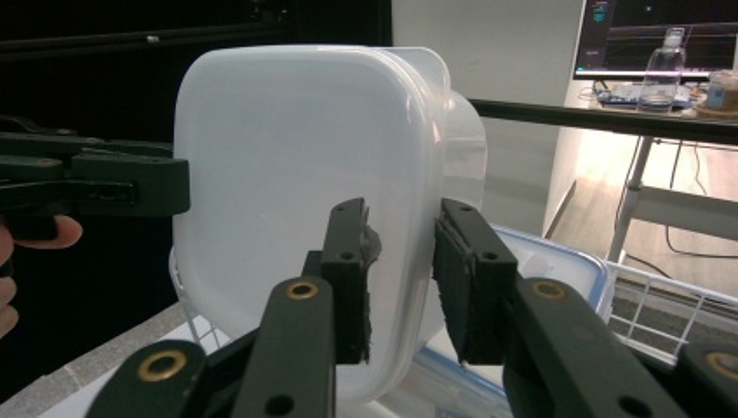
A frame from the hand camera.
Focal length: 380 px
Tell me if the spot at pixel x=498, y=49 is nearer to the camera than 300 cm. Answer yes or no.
yes

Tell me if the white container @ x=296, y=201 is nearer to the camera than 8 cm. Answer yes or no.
no

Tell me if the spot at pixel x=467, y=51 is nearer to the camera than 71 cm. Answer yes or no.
no

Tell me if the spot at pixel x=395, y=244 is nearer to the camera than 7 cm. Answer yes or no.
no

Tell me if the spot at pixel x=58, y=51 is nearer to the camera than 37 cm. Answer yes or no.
no

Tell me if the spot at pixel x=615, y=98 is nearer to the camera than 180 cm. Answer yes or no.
yes

